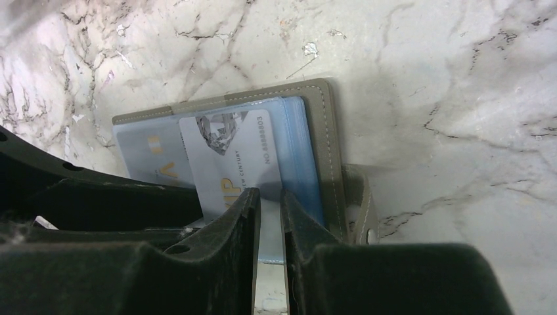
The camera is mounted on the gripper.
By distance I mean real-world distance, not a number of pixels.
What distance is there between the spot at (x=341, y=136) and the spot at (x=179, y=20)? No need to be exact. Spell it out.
One hundred nine millimetres
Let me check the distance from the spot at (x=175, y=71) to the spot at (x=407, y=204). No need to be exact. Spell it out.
One hundred forty-six millimetres
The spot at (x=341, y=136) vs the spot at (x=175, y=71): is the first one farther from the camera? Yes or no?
No
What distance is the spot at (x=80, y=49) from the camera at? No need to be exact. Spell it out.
Two hundred four millimetres
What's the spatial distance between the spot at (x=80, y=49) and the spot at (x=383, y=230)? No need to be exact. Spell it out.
Two hundred thirty-five millimetres
